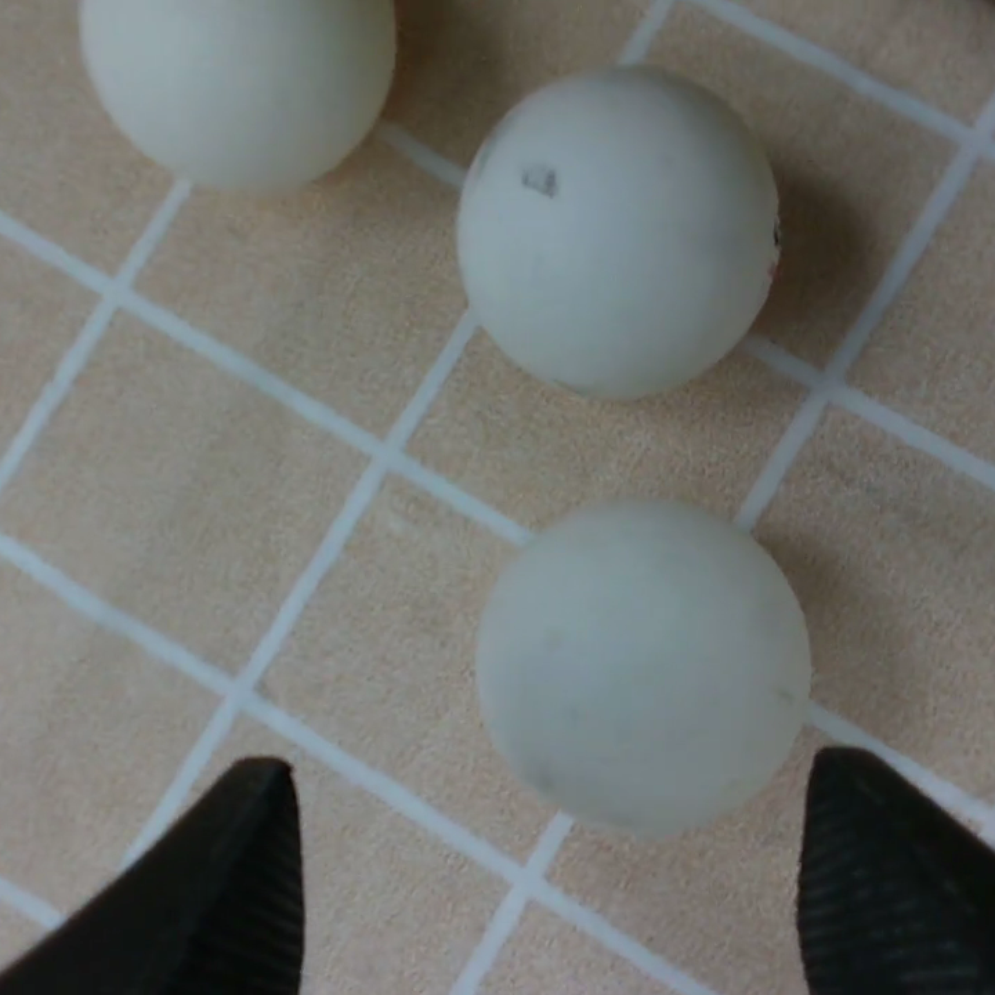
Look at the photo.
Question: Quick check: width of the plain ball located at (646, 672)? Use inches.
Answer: That'd be about 1.5 in.

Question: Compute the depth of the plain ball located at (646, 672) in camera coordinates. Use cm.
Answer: 13.5 cm.

